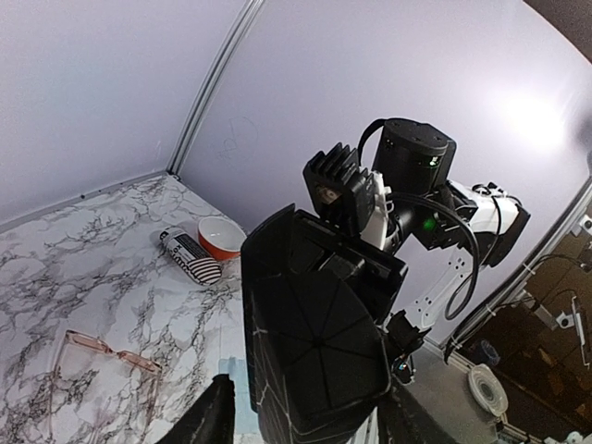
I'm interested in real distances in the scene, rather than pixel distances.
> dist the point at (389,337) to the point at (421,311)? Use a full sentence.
As the crow flies, the point at (389,337) to the point at (421,311) is 10.0cm.
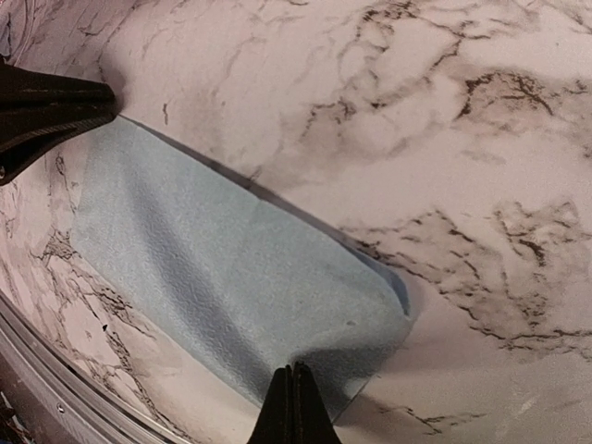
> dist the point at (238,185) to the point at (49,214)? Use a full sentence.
As the crow flies, the point at (238,185) to the point at (49,214) is 13.3cm.
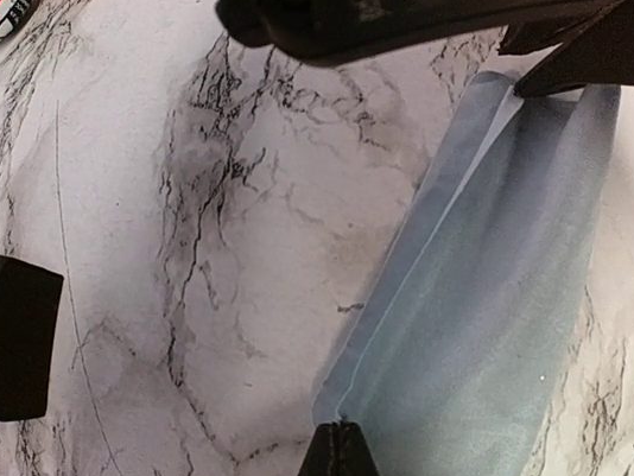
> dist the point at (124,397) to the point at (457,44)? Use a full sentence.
As the crow flies, the point at (124,397) to the point at (457,44) is 17.3cm.
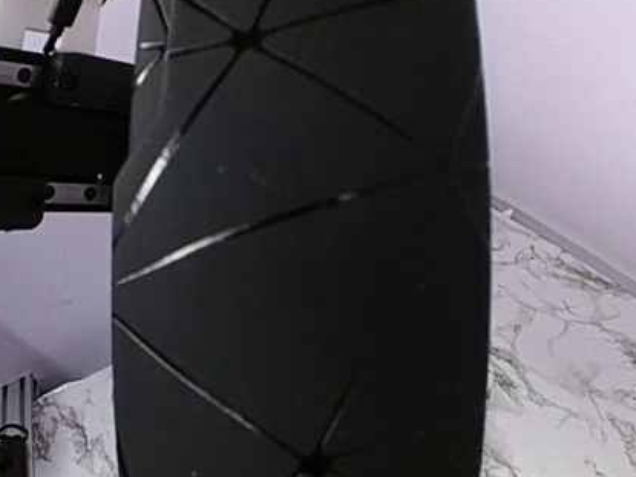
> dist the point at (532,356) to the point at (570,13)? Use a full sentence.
As the crow flies, the point at (532,356) to the point at (570,13) is 39.1cm.
